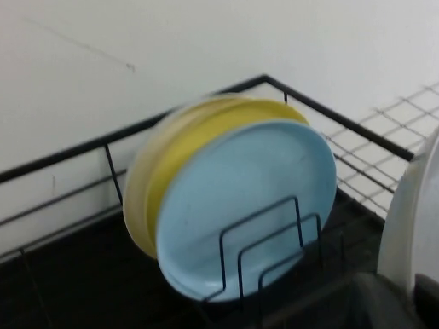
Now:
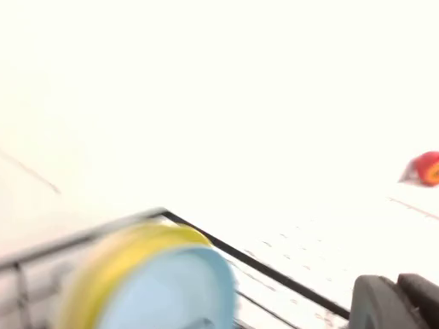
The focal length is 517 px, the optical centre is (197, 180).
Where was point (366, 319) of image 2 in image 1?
on the gripper
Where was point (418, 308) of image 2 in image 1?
on the gripper
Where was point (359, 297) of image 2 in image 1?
on the gripper
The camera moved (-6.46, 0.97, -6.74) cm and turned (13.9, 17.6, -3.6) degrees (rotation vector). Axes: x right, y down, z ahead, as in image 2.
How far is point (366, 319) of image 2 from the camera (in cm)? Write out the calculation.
Same point in image 1: it moves with the camera, so can't triangulate
Depth ≈ 10.3 cm
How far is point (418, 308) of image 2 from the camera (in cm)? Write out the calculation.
Same point in image 1: it moves with the camera, so can't triangulate
Depth ≈ 9.9 cm
